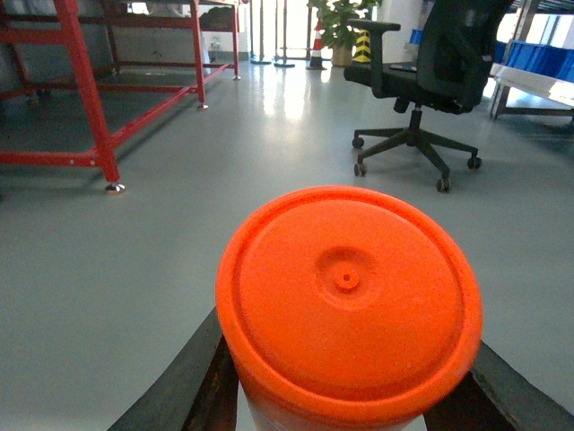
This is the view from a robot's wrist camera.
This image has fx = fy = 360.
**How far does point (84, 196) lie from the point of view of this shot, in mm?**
~1397 mm

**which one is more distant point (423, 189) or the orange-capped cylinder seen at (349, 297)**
point (423, 189)

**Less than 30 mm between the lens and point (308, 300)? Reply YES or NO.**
NO

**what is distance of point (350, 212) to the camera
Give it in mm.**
~70 mm

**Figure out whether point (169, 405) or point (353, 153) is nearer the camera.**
point (169, 405)

